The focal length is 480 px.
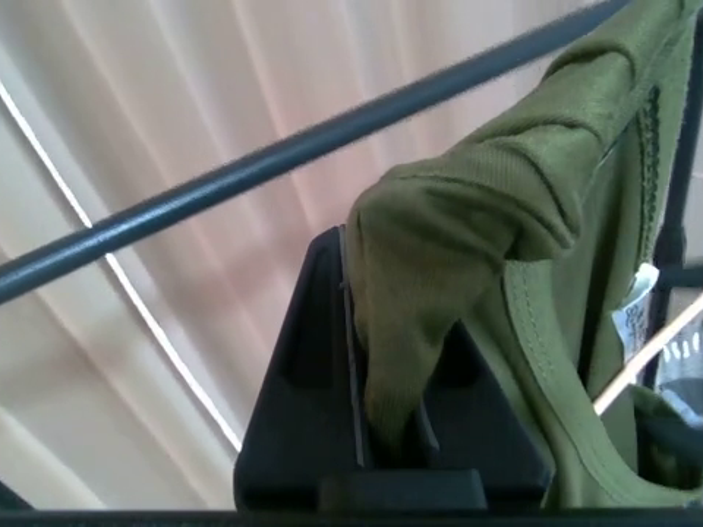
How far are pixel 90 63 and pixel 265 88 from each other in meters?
0.189

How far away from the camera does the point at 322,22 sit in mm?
547

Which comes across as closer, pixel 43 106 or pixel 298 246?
pixel 43 106

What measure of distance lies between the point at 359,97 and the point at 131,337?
0.451 metres

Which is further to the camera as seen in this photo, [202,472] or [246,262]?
[202,472]

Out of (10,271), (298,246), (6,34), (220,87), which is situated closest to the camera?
(10,271)

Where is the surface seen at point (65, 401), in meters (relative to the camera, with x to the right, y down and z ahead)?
(-0.410, 0.198, 0.650)

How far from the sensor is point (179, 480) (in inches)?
34.21

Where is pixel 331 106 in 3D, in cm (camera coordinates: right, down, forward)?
(-2.7, -20.3, 60.9)

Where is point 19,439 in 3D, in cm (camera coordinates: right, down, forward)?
(-47.7, 25.4, 64.8)

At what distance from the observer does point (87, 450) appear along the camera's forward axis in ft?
2.315

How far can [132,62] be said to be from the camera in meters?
0.485

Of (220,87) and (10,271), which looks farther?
(220,87)

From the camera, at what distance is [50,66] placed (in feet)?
1.484

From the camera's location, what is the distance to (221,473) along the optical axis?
0.876 m

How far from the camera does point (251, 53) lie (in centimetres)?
53.1

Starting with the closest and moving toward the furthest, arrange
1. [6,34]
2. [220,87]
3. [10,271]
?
1. [10,271]
2. [6,34]
3. [220,87]

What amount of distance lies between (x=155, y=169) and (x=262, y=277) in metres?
0.218

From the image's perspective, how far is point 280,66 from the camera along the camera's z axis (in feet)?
1.813

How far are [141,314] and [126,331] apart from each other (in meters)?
0.035

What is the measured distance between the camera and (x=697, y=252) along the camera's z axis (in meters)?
1.129

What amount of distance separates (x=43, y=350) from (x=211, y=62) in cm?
43.1

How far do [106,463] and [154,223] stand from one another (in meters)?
0.645
